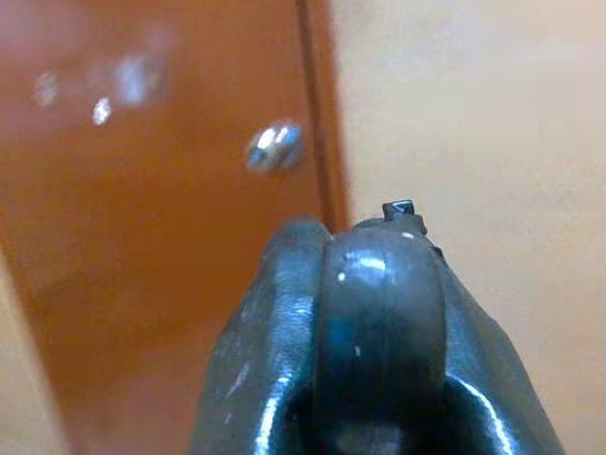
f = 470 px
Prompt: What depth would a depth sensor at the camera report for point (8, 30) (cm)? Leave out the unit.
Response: 88.6

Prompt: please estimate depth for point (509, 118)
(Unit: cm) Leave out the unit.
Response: 53.2

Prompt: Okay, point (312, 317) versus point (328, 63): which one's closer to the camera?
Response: point (312, 317)

